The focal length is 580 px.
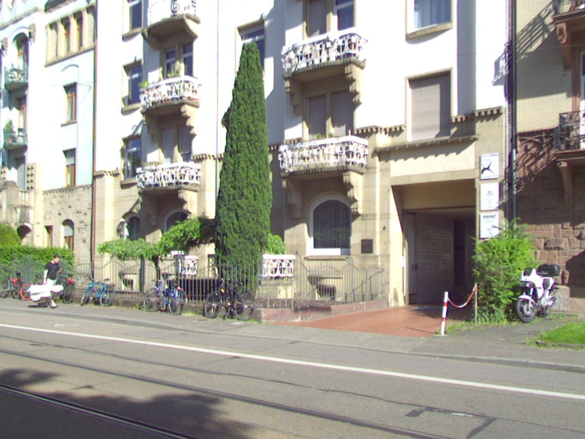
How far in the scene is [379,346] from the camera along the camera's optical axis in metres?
11.0

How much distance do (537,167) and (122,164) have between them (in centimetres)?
1875

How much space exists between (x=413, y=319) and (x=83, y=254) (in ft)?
64.7

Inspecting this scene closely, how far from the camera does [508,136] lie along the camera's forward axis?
56.6 feet

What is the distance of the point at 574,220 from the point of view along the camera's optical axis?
16.1 metres

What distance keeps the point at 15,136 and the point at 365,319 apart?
26.6 m

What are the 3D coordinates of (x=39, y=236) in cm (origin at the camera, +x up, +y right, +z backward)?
(-91, -1406, -3110)

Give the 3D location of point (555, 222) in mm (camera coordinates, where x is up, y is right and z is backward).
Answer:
(-107, 7203, -16379)

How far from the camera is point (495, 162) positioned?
17.2m

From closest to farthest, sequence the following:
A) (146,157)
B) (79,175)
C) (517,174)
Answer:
(517,174)
(146,157)
(79,175)

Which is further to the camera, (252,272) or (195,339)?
(252,272)

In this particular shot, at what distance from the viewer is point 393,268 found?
19009 mm

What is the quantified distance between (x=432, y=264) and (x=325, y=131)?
6.24 m

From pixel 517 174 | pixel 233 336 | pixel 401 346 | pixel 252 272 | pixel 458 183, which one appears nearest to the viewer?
pixel 401 346

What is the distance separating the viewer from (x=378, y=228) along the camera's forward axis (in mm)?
19110

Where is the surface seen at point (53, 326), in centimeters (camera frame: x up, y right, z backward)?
(-258, -592, -1384)

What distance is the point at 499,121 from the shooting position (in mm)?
17216

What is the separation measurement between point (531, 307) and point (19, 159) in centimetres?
2857

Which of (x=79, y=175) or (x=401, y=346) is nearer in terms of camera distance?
(x=401, y=346)

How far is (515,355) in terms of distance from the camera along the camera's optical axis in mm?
9805

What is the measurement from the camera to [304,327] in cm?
1344

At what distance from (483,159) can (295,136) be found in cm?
682
